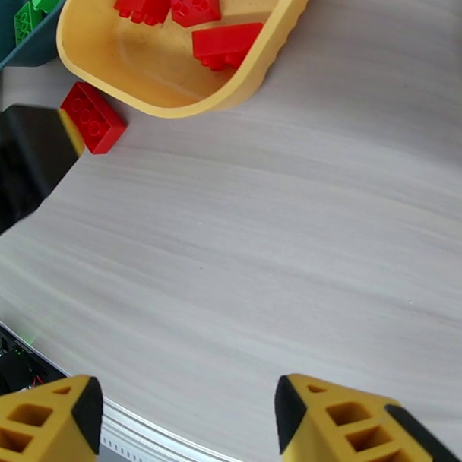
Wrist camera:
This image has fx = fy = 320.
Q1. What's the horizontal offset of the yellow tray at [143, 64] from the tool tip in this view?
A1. Left 0.042 m.

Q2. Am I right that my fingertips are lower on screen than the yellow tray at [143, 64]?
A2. Yes.

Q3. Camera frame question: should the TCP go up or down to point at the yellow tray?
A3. Up.

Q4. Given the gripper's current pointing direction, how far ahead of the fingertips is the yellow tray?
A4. 0.209 m.

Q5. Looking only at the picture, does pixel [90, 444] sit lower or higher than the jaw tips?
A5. Lower.

